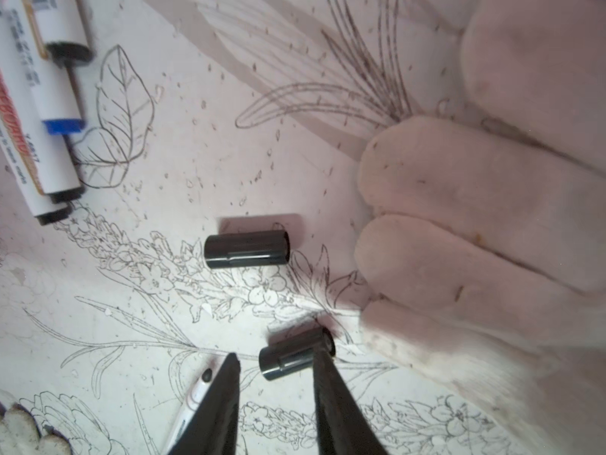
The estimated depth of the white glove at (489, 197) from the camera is 9 cm.
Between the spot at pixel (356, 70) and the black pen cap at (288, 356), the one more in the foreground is the spot at pixel (356, 70).
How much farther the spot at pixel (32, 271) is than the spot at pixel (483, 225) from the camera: 5 cm.
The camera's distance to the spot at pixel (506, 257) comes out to 9 cm.
